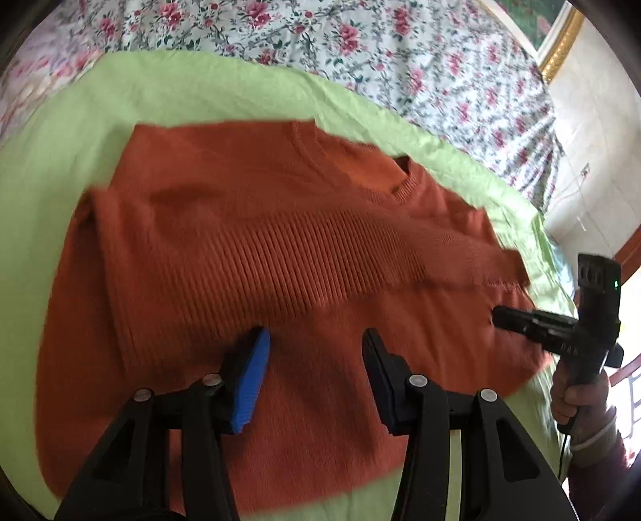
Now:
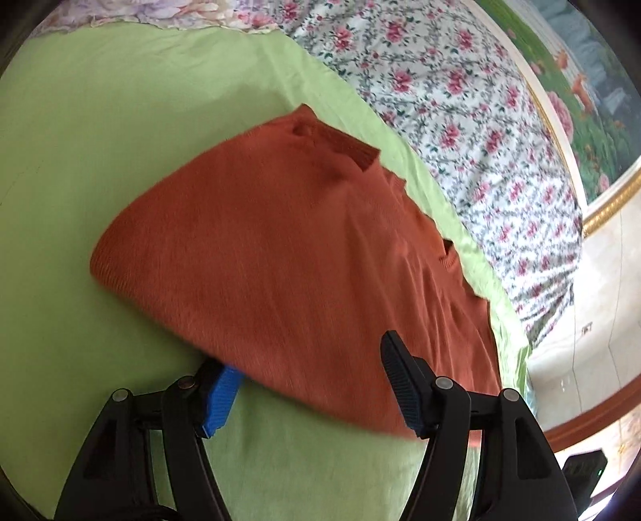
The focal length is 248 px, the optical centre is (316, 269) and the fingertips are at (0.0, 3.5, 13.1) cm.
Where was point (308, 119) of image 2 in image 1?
[153, 139]
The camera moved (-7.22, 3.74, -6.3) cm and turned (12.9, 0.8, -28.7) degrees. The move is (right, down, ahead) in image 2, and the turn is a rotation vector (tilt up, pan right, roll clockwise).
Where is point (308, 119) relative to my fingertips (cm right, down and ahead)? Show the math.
Same point in image 1: (153, 139)
Lens distortion: too large to triangulate
Estimated depth ≈ 22.8 cm
Right of the camera ≈ -0.8 cm
Down from the camera ≈ -15.9 cm
From the fingertips = (right, down, depth) - fingertips = (-0.8, -15.9, 22.8) - (0.0, 3.5, 13.1) = (-0.8, -19.4, 9.7) cm
If I closed now, would that point be between the fingertips? no
